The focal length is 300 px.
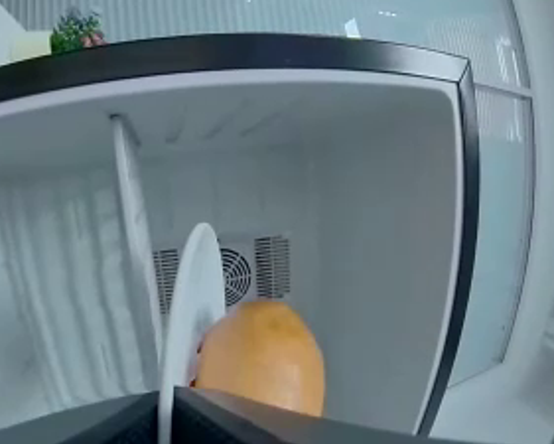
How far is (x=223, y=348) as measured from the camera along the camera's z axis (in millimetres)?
126

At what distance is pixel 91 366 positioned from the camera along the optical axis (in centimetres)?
31.2

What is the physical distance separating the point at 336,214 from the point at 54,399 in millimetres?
425

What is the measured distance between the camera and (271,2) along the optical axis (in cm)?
62.3

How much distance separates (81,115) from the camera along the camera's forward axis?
13.7 centimetres

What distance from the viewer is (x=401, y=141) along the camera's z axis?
244 mm

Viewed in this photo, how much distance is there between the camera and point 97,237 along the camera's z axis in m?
0.30

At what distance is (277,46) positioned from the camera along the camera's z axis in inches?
5.97

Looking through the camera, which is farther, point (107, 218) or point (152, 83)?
point (107, 218)

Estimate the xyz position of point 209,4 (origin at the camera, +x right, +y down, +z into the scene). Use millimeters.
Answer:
(-115, -481, 573)

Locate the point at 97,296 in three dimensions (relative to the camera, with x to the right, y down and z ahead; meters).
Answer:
(-0.212, 0.092, 0.307)

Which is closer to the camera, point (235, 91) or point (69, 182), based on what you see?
point (235, 91)

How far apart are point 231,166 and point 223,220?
6.5 cm

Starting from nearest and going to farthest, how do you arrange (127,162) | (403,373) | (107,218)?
(127,162)
(403,373)
(107,218)

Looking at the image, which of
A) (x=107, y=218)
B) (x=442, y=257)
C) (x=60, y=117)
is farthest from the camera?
(x=107, y=218)

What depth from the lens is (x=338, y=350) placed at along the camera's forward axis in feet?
1.21

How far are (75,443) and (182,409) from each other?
0.126ft

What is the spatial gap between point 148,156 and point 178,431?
296mm

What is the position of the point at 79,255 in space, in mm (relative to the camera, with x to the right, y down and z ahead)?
(-226, 39, 292)

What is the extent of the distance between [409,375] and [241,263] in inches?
8.68

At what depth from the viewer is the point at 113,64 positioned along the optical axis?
12.1cm

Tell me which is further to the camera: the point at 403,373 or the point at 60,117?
the point at 403,373

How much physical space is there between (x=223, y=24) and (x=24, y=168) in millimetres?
548
